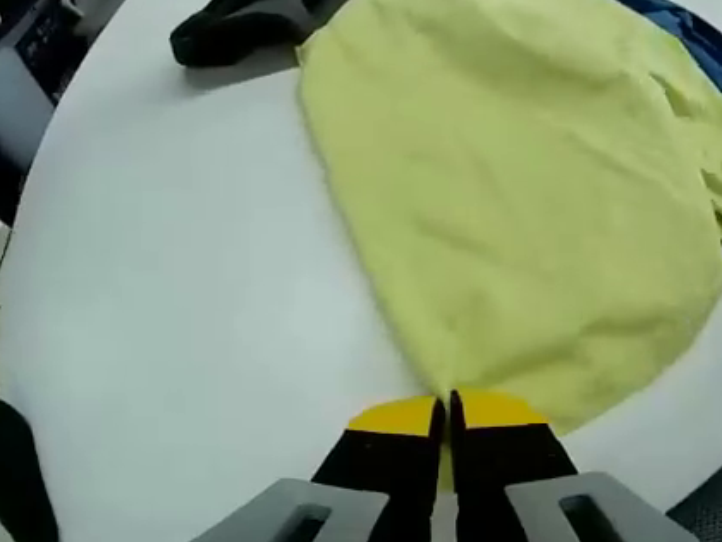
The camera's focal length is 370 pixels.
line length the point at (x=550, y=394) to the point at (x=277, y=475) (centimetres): 11
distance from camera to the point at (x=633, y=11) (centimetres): 21
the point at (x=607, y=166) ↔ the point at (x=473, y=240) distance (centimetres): 8
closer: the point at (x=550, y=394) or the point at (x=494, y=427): point at (x=494, y=427)
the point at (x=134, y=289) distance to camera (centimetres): 16
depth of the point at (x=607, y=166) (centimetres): 14
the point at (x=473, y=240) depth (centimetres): 14
